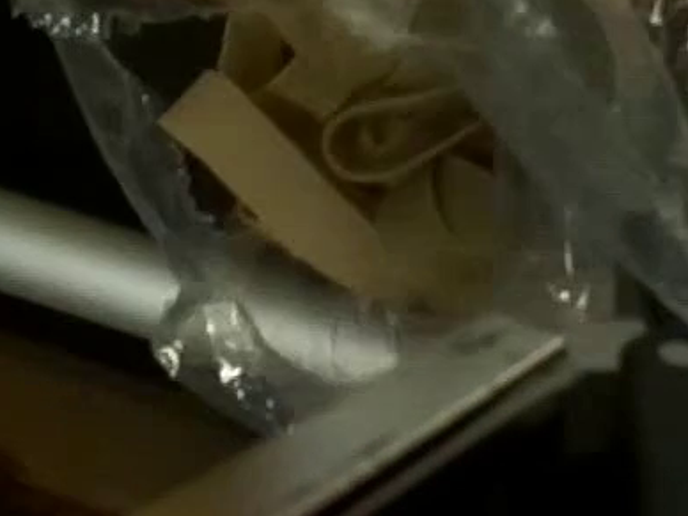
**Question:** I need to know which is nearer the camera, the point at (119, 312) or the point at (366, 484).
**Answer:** the point at (366, 484)

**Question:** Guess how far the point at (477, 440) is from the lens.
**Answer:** around 114 mm

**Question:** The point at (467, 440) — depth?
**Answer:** around 114 mm

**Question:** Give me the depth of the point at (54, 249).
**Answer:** around 498 mm

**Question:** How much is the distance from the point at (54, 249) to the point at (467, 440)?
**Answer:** around 402 mm

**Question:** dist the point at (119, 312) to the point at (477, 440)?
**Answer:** around 392 mm

